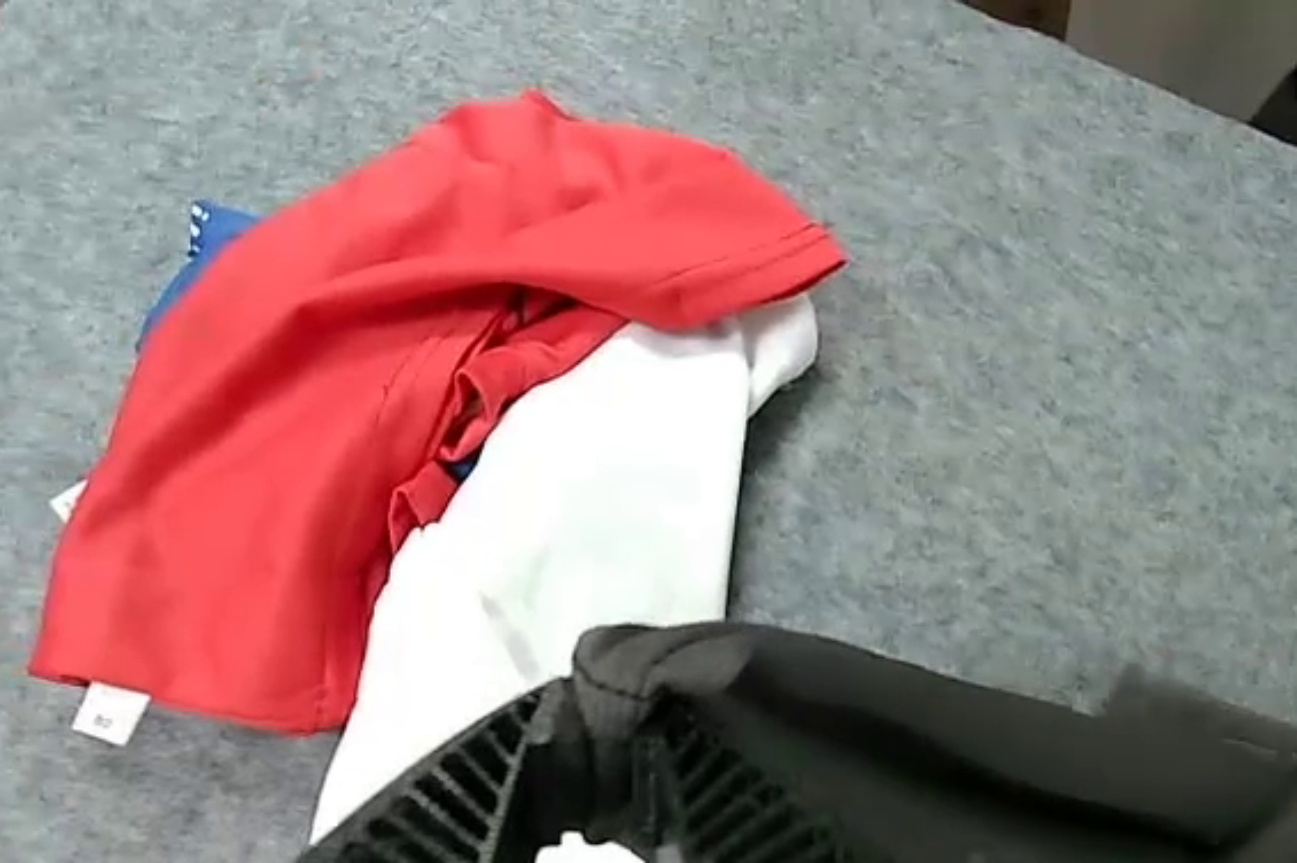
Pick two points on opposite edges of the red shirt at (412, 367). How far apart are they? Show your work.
Real size ≈ 26.3 cm
Endpoints: (73, 680), (667, 133)
Size in pixels = √((667 − 73)² + (680 − 133)²) = 807 px
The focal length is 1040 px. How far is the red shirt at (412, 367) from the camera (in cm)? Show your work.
Depth = focal length × real size ÷ size in pixels = 1040 × 26.3 ÷ 807 = 33.9 cm
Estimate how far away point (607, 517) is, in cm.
33.2
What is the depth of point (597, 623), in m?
0.329
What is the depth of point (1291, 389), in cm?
37.6
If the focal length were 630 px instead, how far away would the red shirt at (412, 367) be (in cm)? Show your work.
Depth = focal length × real size ÷ size in pixels = 630 × 26.3 ÷ 807 = 20.5 cm
